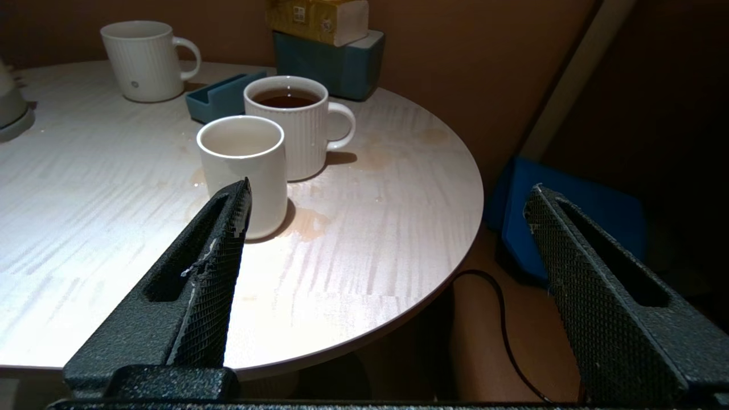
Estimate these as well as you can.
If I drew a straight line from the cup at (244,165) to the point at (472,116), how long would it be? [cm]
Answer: About 62.8 cm
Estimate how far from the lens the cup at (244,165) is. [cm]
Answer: About 28.8 cm
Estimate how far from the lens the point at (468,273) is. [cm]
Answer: About 74.4 cm
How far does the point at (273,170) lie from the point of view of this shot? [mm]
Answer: About 309 mm
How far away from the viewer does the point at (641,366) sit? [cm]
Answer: About 7.0 cm
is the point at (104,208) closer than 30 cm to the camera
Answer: No
